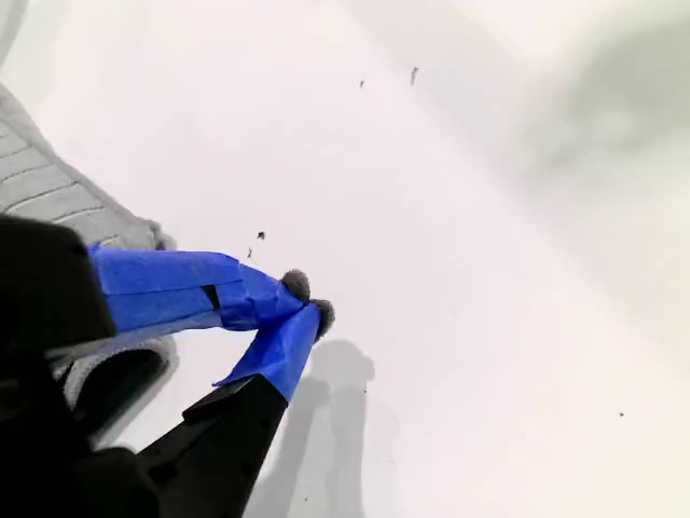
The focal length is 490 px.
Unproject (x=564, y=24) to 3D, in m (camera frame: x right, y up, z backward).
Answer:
(0.078, 0.085, -0.177)

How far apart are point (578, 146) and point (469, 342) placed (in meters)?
0.07

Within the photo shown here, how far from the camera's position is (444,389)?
0.15 m

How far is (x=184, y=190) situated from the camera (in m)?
0.21

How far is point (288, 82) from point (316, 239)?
0.07 m

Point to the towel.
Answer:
(49, 183)

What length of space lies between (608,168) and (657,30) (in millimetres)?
53

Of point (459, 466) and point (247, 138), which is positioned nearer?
point (459, 466)

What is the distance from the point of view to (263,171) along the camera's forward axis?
7.91 inches

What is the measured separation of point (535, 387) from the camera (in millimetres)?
144

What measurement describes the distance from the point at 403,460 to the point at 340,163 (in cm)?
10.9

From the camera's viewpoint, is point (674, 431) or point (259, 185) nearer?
point (674, 431)

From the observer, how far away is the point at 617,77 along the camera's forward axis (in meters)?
0.17

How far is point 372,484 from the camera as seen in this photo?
0.15 m

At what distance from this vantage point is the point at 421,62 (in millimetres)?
196

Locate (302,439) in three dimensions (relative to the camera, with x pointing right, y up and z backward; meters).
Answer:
(-0.015, -0.060, -0.162)

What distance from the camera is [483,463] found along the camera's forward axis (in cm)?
14.2
